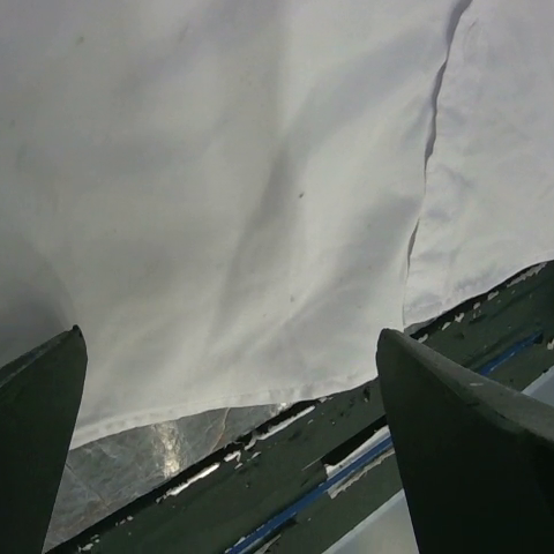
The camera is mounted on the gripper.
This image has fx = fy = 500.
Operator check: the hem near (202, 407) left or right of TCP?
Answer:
left
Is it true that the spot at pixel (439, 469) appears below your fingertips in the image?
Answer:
yes
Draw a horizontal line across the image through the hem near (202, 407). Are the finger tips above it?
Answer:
yes
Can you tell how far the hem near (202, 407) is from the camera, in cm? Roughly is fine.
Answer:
19
